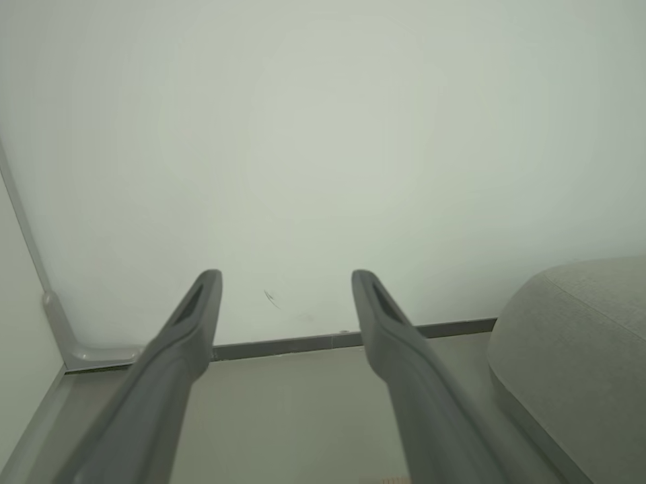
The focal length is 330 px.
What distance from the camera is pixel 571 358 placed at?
552 mm

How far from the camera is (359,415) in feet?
2.438

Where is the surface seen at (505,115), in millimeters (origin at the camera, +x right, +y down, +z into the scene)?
(418, -292, 789)

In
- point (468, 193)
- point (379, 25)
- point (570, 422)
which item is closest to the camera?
point (570, 422)

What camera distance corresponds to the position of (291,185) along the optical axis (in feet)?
2.465

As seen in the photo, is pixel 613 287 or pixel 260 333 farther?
pixel 260 333

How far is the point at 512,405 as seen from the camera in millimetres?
691

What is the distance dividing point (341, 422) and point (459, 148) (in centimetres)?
68.9

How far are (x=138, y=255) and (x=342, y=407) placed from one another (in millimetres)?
604

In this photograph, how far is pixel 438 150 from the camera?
2.592 feet

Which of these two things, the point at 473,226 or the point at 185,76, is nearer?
the point at 185,76

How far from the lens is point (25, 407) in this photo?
58.3cm

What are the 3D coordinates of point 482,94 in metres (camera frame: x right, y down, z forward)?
(0.350, -0.327, 0.757)

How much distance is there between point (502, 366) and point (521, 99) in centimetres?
59.6

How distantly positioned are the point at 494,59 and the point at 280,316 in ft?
2.563

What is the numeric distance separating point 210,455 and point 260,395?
17.8 cm

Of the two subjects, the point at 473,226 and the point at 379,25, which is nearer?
the point at 379,25

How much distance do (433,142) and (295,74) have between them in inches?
13.68

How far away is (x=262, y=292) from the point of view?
83.8 cm

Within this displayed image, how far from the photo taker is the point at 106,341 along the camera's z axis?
0.794 m

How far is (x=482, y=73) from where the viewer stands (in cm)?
74.0

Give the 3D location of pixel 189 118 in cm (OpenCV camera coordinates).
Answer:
(-27.6, -25.7, 66.1)

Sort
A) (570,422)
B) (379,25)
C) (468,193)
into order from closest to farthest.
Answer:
(570,422), (379,25), (468,193)
